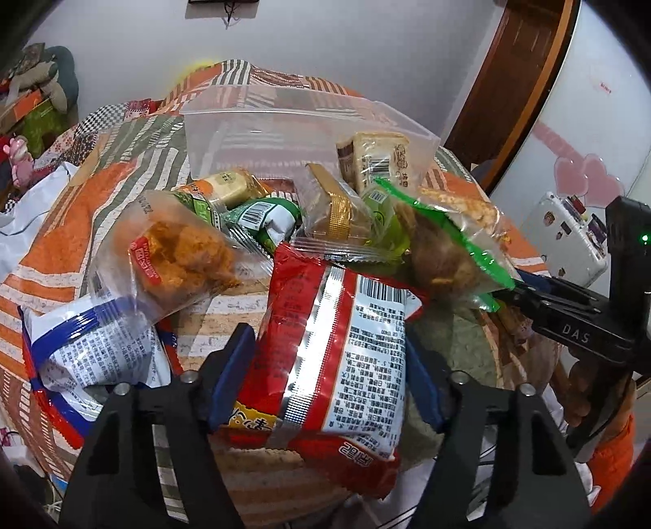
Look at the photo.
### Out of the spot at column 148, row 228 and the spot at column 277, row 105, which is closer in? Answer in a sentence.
The spot at column 148, row 228 is closer.

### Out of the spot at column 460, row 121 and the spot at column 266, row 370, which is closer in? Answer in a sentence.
The spot at column 266, row 370 is closer.

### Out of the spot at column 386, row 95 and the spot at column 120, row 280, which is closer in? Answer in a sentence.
The spot at column 120, row 280 is closer.

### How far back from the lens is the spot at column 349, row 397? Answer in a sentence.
That's 8.1 centimeters.

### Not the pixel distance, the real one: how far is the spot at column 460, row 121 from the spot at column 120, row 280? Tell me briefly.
248.8 centimeters

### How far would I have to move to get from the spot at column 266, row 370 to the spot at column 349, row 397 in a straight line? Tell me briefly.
Around 3.2 centimeters, point to point.

